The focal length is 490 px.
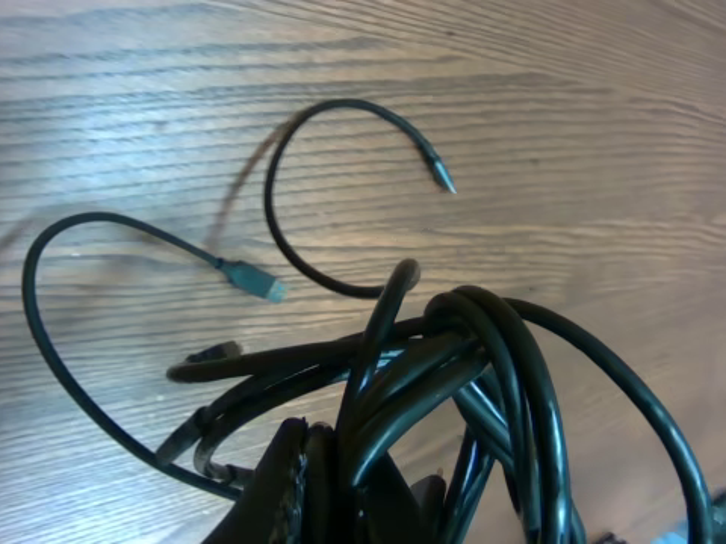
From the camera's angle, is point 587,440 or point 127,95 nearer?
point 127,95

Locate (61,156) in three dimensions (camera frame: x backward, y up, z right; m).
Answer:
(-0.215, 0.053, -0.137)

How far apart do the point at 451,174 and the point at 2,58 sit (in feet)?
0.88

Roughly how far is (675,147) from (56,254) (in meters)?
0.58

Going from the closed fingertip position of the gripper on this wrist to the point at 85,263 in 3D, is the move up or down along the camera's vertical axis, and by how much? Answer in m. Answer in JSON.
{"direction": "up", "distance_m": 0.038}

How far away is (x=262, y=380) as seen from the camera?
4.48 inches

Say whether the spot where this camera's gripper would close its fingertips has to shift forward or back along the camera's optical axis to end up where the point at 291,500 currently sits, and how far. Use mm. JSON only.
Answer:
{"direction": "back", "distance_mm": 30}

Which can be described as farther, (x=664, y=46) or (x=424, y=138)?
(x=664, y=46)

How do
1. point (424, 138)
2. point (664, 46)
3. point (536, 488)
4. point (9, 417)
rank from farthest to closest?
point (664, 46), point (424, 138), point (9, 417), point (536, 488)

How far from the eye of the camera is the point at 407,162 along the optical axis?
33.0cm

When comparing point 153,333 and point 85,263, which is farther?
point 153,333

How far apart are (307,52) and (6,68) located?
5.82 inches

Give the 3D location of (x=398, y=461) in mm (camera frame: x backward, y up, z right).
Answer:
(-370, -142, 26)

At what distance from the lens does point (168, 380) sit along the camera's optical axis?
0.851 feet

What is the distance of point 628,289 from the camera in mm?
525

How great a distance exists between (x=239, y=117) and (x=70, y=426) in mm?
180

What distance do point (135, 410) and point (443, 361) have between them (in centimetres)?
21.7

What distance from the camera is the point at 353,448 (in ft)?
0.25

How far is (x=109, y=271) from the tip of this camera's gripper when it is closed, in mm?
186

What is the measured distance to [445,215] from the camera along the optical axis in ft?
1.18

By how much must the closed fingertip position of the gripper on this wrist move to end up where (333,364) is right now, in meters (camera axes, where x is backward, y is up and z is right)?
(-0.017, 0.013, -0.001)

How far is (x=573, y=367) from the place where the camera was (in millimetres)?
489

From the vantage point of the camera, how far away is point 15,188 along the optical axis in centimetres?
20.7

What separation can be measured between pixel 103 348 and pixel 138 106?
12.0cm

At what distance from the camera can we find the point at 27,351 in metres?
0.22

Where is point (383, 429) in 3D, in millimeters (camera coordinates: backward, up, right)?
(-78, -25, 3)

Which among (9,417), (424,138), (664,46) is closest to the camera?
(9,417)
